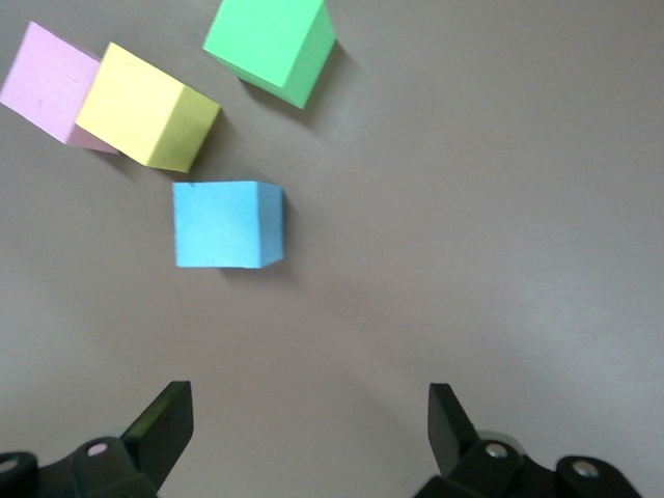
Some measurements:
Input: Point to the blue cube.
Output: [228, 224]
